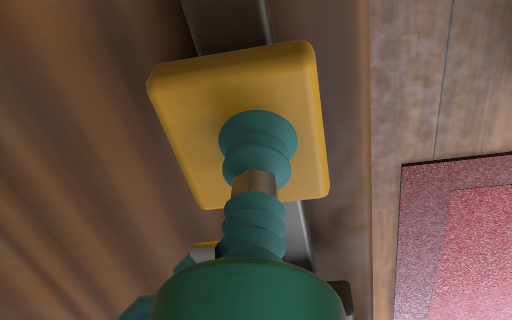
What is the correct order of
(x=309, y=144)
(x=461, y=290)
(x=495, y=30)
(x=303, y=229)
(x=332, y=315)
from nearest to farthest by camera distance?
(x=332, y=315) → (x=309, y=144) → (x=303, y=229) → (x=495, y=30) → (x=461, y=290)

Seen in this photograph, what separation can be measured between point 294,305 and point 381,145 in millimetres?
1405

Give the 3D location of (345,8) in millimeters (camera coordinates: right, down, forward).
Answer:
(29, -49, 130)

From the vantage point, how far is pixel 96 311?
0.921 feet

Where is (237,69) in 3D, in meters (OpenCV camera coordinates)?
(-0.005, -0.025, 0.110)

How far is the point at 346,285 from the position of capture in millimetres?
207

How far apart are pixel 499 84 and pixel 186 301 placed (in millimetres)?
1400

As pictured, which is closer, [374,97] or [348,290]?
[348,290]

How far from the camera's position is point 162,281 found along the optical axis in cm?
25.0

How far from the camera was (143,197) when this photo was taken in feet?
0.646

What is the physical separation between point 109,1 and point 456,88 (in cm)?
130.0

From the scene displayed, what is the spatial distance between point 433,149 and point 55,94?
56.29 inches

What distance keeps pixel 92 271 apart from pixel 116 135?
11.6cm

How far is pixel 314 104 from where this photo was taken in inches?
4.56

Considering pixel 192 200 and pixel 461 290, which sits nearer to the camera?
pixel 192 200

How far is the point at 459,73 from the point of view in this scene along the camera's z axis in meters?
1.199

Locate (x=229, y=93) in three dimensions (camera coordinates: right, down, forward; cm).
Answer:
(-0.8, -1.9, 11.4)

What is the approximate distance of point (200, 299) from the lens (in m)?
0.066

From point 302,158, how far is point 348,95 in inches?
1.53

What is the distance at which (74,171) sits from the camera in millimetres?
186

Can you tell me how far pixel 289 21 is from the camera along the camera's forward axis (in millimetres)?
134

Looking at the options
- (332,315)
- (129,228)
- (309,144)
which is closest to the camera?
(332,315)

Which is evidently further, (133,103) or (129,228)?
(129,228)
